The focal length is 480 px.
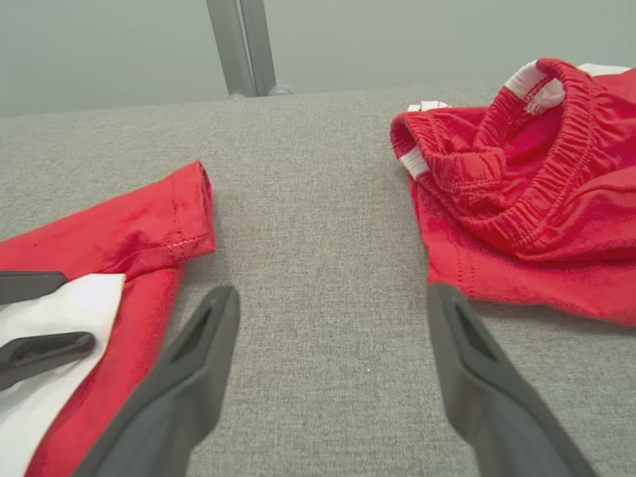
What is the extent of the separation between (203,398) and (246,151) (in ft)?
0.80

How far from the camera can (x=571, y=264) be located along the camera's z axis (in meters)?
0.19

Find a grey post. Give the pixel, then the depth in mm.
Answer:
(226,4), 610 mm

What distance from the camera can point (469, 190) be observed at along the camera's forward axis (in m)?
0.20

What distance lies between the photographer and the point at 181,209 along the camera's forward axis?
0.21 metres

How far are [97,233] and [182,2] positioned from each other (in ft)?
1.60

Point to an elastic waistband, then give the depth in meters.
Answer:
(546, 165), 0.206 meters

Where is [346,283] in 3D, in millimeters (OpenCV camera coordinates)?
(13, 20, 211)

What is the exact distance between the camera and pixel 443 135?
237 mm

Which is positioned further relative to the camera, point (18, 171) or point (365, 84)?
point (365, 84)

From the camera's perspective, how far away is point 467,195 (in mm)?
203

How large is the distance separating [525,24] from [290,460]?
25.04 inches

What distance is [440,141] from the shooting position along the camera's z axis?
0.765 feet

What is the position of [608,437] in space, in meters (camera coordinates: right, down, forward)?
(0.097, 0.066, 0.155)

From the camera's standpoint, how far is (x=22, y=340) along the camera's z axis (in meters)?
0.16

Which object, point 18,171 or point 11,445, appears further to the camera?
point 18,171

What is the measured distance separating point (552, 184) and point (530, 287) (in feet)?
0.17

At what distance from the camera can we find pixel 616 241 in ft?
0.59

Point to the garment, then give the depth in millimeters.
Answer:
(122, 234), 213 millimeters
